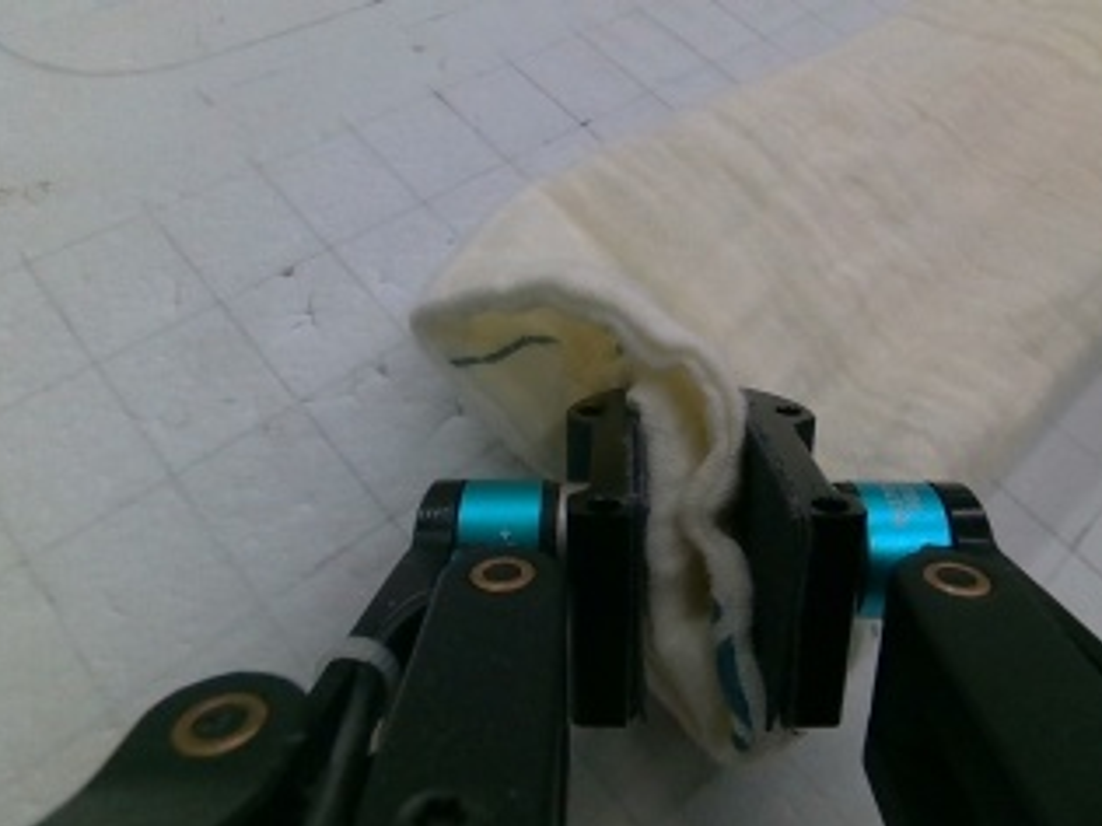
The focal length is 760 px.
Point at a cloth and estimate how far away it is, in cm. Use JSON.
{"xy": [879, 246], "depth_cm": 14.1}
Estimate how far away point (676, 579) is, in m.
0.089
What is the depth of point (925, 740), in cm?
6.2
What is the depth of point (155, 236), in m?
0.127
